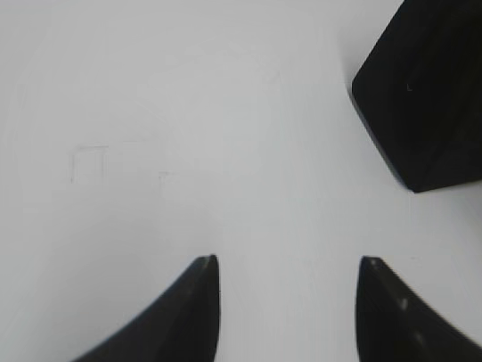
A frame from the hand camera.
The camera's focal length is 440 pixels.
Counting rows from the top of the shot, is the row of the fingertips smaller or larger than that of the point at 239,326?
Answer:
Smaller.
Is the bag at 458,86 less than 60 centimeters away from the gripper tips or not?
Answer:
Yep.
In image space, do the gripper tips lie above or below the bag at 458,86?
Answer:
Below.
